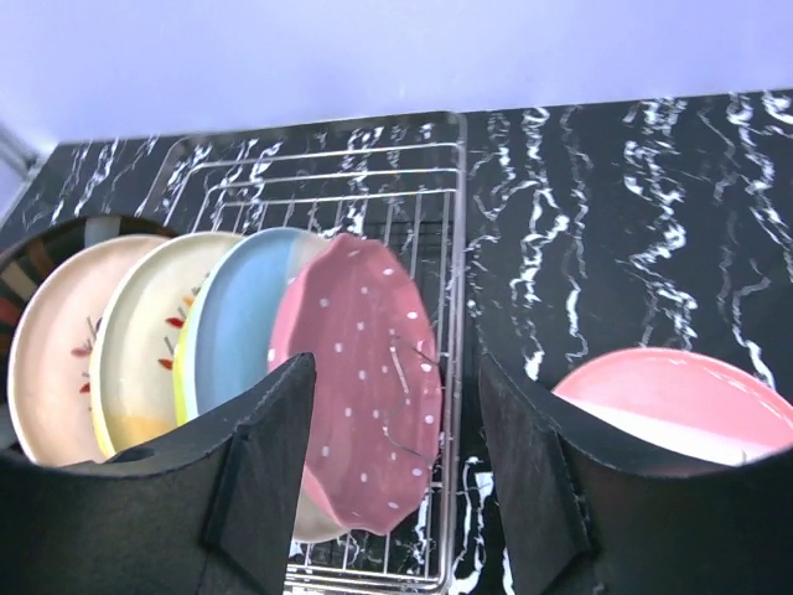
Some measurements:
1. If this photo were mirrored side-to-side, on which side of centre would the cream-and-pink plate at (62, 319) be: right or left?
right
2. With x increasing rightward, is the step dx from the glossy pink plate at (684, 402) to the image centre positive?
no
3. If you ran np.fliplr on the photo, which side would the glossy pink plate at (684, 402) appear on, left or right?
left
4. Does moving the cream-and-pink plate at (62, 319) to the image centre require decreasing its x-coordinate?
no
